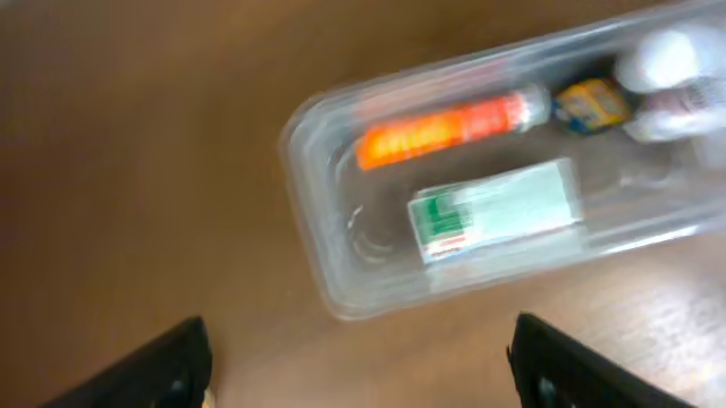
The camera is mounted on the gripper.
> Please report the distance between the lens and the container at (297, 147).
Around 336 mm
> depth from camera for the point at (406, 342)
Around 326 mm
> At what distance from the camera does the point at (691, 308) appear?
Around 307 mm
